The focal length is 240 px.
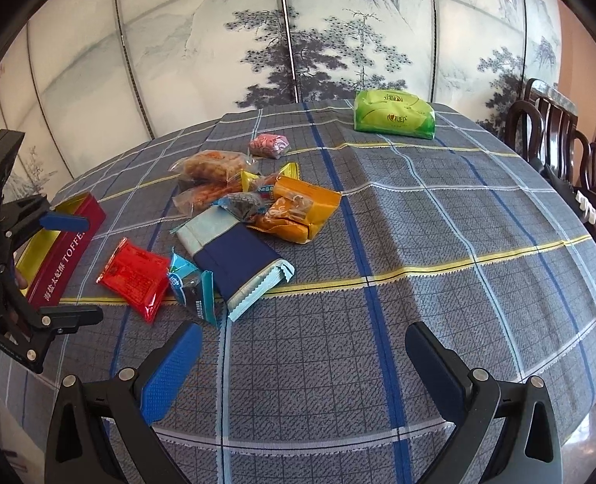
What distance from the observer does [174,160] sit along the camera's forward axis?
380 mm

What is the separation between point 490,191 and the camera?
23.1 cm

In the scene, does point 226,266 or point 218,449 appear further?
point 226,266

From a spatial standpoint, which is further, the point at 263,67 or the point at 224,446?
the point at 263,67

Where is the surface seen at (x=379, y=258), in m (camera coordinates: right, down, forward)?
(0.065, 0.013, 0.182)

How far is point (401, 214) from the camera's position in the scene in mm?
214

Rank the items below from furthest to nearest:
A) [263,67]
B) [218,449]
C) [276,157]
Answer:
[263,67], [276,157], [218,449]

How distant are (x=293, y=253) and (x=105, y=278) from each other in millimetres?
200

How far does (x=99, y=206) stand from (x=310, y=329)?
14.52 inches

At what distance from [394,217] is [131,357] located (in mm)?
260

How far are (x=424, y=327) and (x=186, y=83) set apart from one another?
0.801m

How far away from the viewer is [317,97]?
638 mm

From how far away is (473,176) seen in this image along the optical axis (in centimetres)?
25.4

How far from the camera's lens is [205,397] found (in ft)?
0.405

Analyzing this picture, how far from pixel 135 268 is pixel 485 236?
34.1 cm

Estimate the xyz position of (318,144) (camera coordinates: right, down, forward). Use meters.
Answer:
(0.030, -0.147, 0.337)

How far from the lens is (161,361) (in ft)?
0.222

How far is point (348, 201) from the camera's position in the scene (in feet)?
0.773

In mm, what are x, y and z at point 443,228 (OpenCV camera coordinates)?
(138, -14, 198)

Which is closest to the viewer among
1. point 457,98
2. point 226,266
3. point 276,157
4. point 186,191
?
point 226,266

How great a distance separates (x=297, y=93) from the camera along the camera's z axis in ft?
2.037

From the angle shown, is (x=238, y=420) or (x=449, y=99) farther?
(x=449, y=99)

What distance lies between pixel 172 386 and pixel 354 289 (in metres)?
0.135
